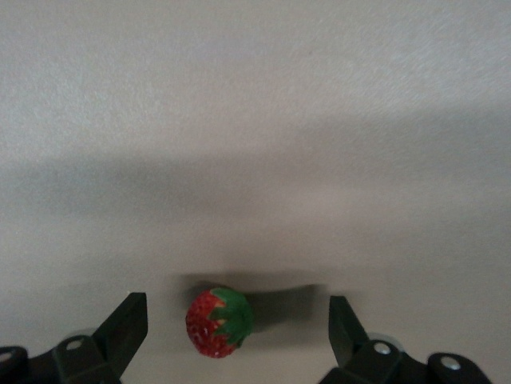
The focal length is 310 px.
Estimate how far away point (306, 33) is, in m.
0.132
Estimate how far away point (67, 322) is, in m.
0.175
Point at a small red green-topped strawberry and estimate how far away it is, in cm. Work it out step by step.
Pixel: (219, 316)
Edges: (192, 341), (246, 300)
Span in the image = sqrt((246 - 192)**2 + (341 - 300)**2) = 68 px
Physical span ~ 3.1 cm
Distance from the camera = focal length * physical span / span in the image = 310 * 3.1 / 68 = 14.1 cm
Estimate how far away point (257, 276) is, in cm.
16.0
